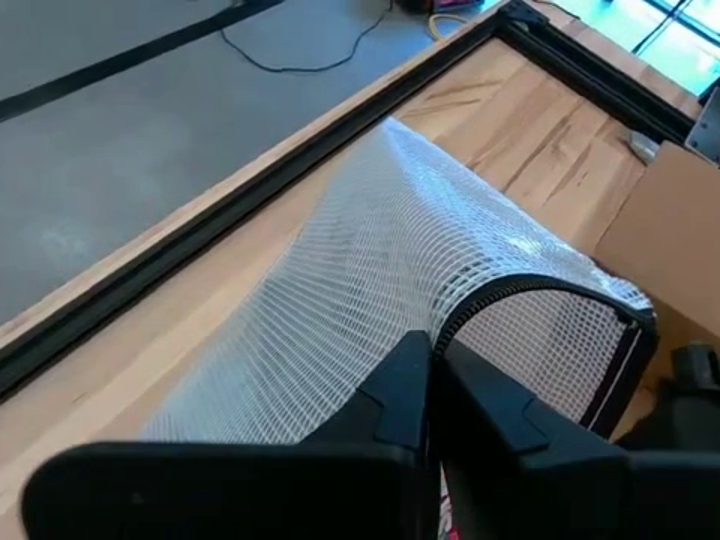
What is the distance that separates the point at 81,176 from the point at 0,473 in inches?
48.06

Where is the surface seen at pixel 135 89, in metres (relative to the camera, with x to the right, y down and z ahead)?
(-0.691, -0.558, 1.525)

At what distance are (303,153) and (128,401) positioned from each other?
0.822ft

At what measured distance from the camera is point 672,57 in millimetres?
2452

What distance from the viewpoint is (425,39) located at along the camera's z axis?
2034 mm

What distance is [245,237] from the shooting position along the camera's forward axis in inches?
15.68

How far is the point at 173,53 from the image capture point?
5.384 feet

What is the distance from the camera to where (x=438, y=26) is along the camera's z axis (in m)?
2.109

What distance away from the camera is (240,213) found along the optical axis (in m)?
0.399

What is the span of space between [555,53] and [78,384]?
2.148ft

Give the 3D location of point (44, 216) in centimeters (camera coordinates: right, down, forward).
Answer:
(-78.3, -13.2, 123.3)

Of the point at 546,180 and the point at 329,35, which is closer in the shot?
the point at 546,180

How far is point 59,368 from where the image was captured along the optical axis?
1.039 ft

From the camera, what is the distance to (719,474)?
33 millimetres

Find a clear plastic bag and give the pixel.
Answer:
(393, 285)

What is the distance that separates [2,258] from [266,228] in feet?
3.469

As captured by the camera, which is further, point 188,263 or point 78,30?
point 78,30

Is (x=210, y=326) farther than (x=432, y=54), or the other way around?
(x=432, y=54)
